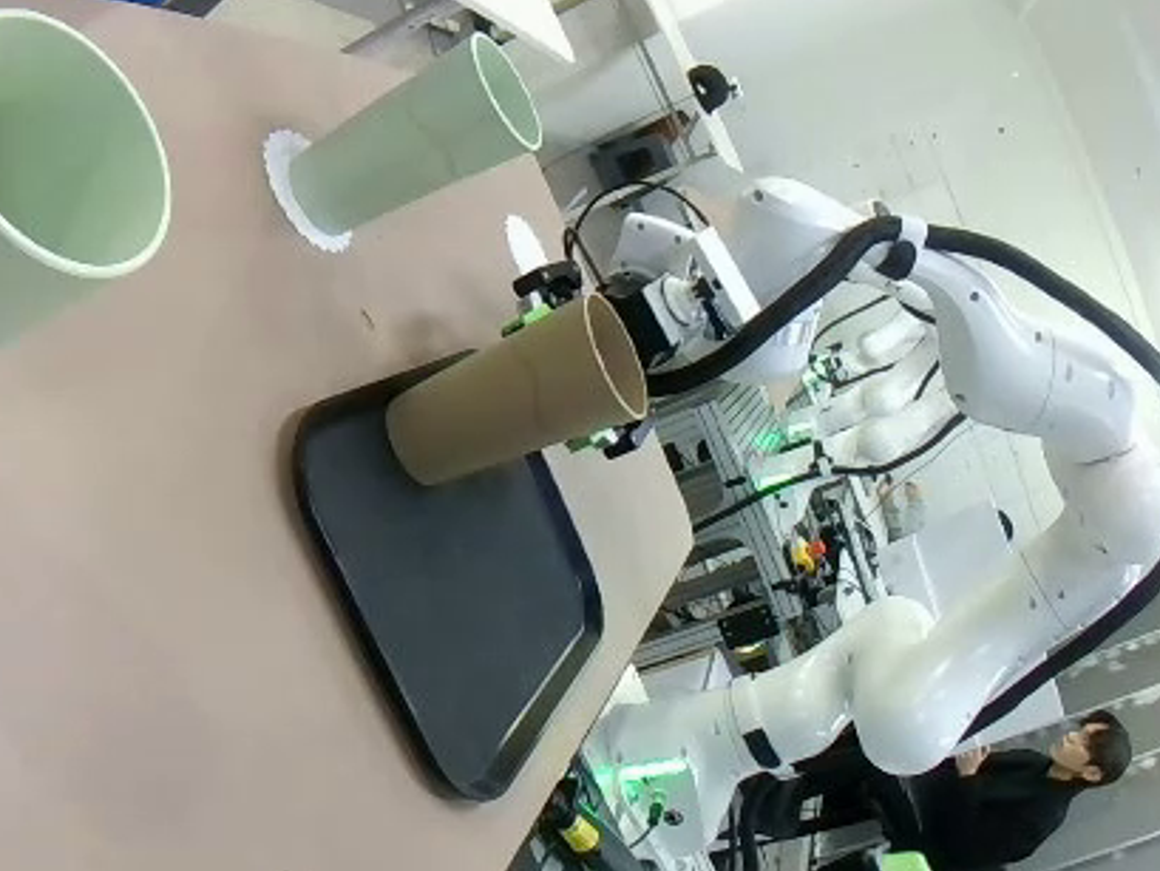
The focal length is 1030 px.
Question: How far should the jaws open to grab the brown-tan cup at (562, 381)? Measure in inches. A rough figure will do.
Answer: 3 inches

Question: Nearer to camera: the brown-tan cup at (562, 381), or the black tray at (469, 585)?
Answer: The brown-tan cup

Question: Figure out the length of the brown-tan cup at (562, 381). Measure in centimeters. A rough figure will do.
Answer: 16 centimeters

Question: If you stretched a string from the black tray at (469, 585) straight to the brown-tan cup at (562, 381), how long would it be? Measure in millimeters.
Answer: 168 millimeters

